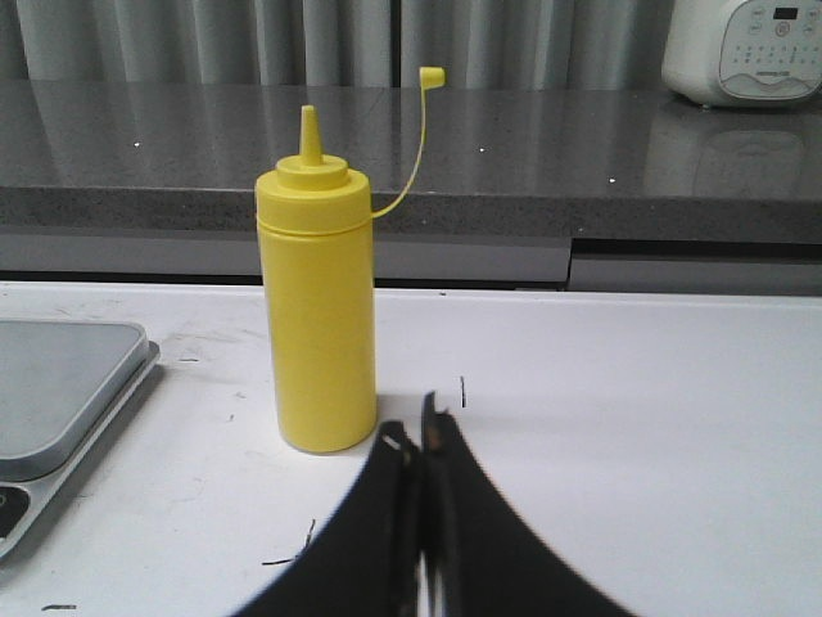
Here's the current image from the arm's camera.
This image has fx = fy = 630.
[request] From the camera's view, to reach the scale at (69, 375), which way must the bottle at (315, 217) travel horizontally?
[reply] Left
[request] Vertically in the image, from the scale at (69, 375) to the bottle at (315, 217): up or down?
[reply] Up
